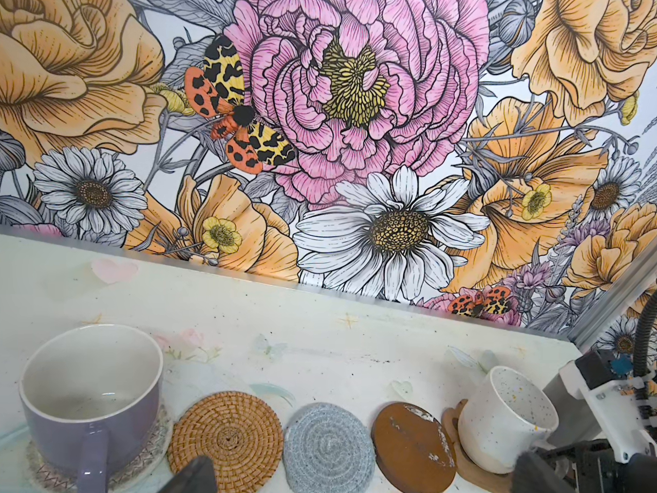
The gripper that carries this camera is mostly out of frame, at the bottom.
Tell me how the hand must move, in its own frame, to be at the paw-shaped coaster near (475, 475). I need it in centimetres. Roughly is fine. Right by 14 cm, down by 31 cm, forward by 22 cm
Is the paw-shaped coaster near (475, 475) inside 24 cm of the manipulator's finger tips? No
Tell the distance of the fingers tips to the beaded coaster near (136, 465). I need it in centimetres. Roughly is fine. 30 cm
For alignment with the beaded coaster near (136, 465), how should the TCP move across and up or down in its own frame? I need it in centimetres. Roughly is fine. Left by 20 cm, down by 18 cm
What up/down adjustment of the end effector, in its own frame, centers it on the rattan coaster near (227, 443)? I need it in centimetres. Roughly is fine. Down by 20 cm
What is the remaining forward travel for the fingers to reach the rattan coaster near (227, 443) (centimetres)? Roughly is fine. 18 cm
